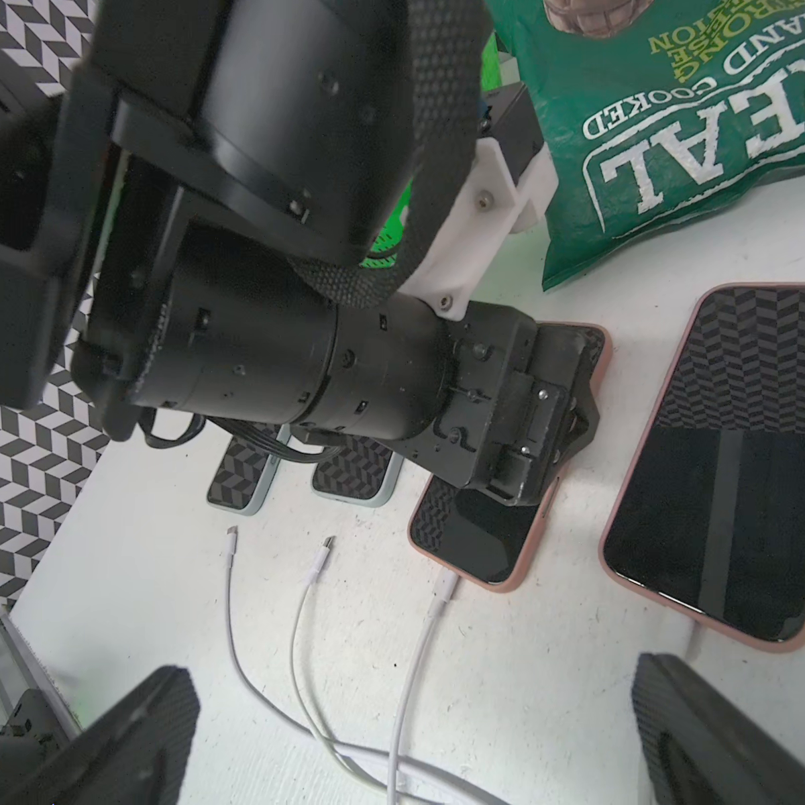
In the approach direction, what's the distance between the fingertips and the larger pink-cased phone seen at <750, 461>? Roughly 9.3 cm ahead of the tips.
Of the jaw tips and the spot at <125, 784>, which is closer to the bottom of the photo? The spot at <125, 784> is closer to the bottom edge than the jaw tips.
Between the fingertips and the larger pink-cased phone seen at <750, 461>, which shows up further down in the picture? The fingertips are further down in the picture.
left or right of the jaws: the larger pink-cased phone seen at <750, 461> Right, as far as I can tell.
